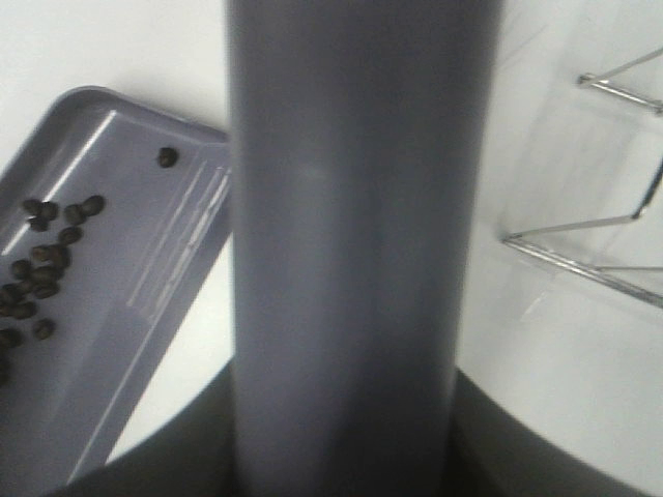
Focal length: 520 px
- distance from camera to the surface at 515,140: 0.241 m
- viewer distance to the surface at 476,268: 0.242 m
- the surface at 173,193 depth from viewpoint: 0.245 m
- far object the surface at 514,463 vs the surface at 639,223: the surface at 639,223
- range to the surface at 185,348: 0.249 m
